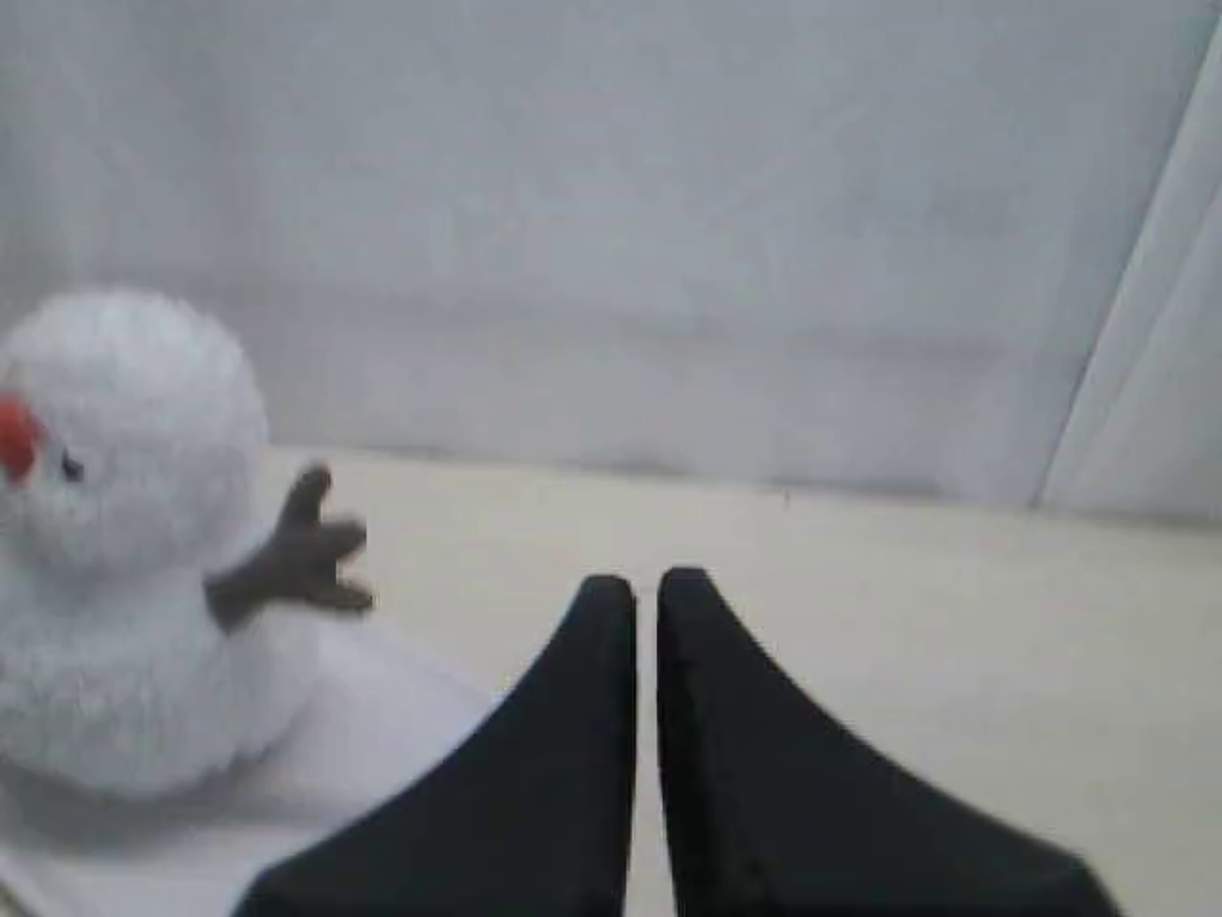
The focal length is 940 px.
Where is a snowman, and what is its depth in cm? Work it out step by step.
Location: (159, 593)
Edges: (186, 304), (186, 786)
Apparent span = 786 - 304 = 482 px
Actual span ≈ 19.1 cm
Distance = focal length * actual span / apparent span = 940 * 19.1 / 482 = 37.2 cm
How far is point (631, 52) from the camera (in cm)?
63.2
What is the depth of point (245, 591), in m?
0.360
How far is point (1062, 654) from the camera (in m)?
0.559
